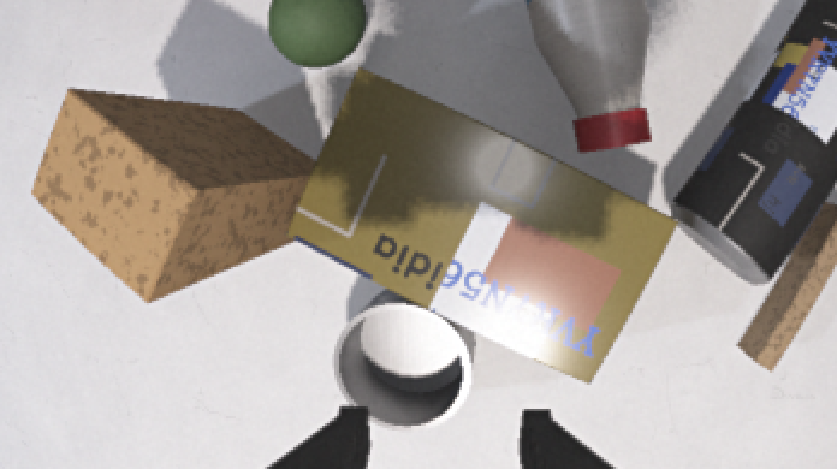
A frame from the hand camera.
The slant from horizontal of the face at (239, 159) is 90°.
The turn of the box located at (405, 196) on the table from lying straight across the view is 25°.
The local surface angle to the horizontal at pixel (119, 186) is 0°.
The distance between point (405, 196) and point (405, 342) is 0.084 metres.
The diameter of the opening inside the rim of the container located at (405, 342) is 0.052 metres.
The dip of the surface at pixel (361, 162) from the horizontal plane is 0°.
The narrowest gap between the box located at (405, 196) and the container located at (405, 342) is 0.004 metres.
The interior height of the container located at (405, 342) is 0.034 metres.
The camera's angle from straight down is 13°.
